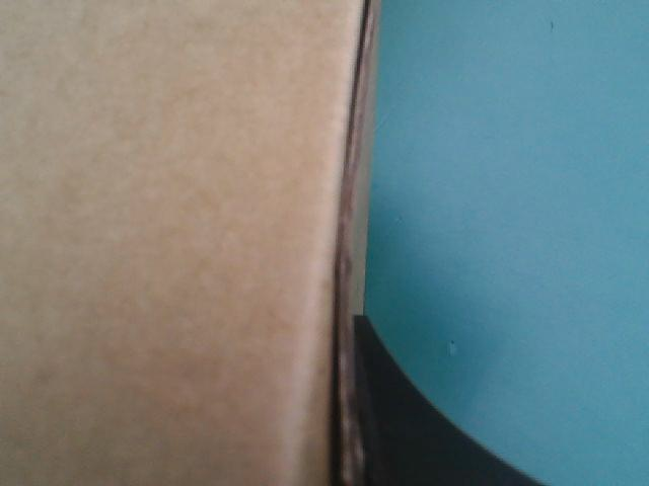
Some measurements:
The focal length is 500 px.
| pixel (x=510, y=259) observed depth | 24.4 cm |
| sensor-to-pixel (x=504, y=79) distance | 25.5 cm |
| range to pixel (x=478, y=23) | 26.1 cm |
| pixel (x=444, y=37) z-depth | 26.3 cm |
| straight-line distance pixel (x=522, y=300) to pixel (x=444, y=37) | 13.9 cm |
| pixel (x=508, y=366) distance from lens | 23.8 cm |
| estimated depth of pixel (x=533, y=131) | 24.9 cm |
